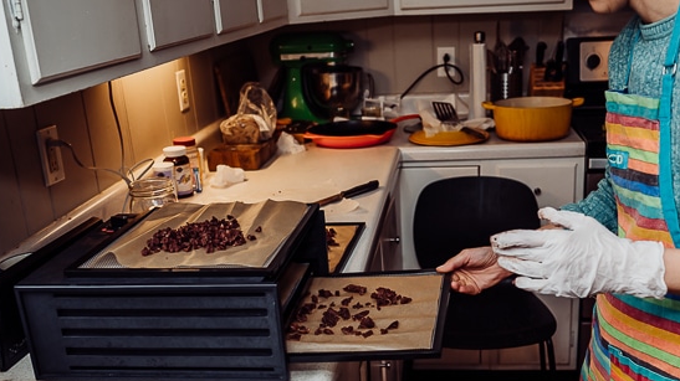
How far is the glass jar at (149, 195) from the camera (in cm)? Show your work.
Edges: (128, 194), (176, 194)
True size ~ 11.1 cm
Apparent size = 176 - 128 = 48 px
Focal length ~ 750 px
Depth = focal length * true size / apparent size = 750 * 11.1 / 48 = 173.4 cm
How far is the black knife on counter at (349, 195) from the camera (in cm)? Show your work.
Edges: (317, 205), (379, 183)
True size ~ 18.1 cm
Apparent size = sqrt((379 - 317)**2 + (205 - 183)**2) = 66 px
Depth = focal length * true size / apparent size = 750 * 18.1 / 66 = 205.7 cm
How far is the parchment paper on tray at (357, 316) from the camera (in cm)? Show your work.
Edges: (290, 320), (445, 313)
True size ~ 24.7 cm
Apparent size = sqrt((445 - 290)**2 + (320 - 313)**2) = 155 px
Depth = focal length * true size / apparent size = 750 * 24.7 / 155 = 119.5 cm
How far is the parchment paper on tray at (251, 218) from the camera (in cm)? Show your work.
Edges: (78, 267), (310, 205)
True size ~ 38.6 cm
Apparent size = sqrt((310 - 78)**2 + (267 - 205)**2) = 240 px
Depth = focal length * true size / apparent size = 750 * 38.6 / 240 = 120.6 cm
